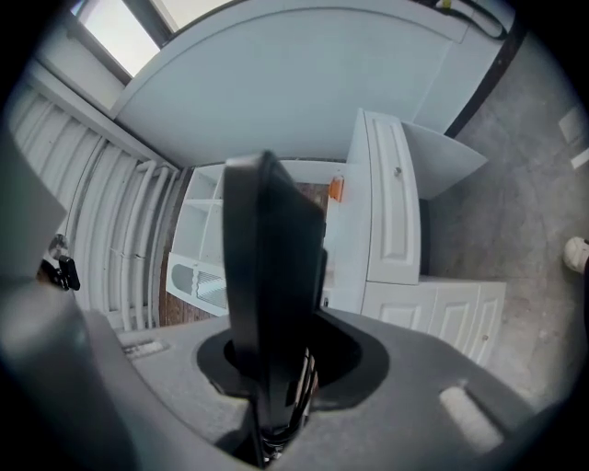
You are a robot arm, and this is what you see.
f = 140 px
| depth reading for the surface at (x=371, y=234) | 12.3 inches |
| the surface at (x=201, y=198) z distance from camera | 40.1 inches |
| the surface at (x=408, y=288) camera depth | 11.0 inches |
